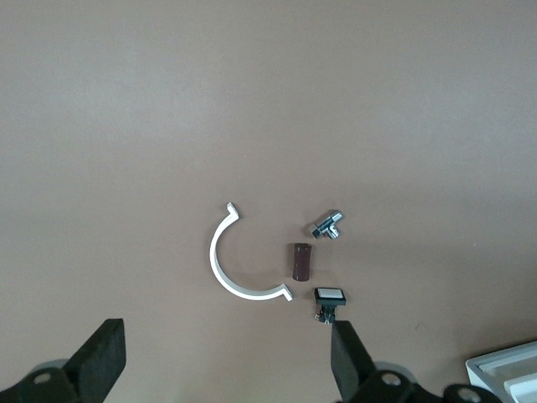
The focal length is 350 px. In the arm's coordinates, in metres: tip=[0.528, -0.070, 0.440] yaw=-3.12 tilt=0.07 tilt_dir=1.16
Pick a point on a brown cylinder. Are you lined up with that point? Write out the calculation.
Brown cylinder: pixel (302, 249)
Spot straight below the gripper: (251, 204)
Offset right in the image ≈ 0.084 m
Offset up in the image ≈ -0.075 m
Image right, in the arm's axes = (cos(yaw), sin(yaw)) = (cos(-3.12), sin(-3.12)) = (-1.000, -0.022)
Image up, in the arm's axes = (-sin(yaw), cos(yaw)) = (0.022, -1.000)
Move = offset right × image right + offset up × image up = 0.084 × (-1.000, -0.022) + (-0.075) × (0.022, -1.000) = (-0.086, 0.073) m
New position = tip + move = (0.528, -0.070) + (-0.086, 0.073) = (0.442, 0.003) m
Length of the move = √((-0.086)² + 0.073²) = 0.113 m
Lined up (within 0.02 m)? 0.113 ≥ 0.02, so no
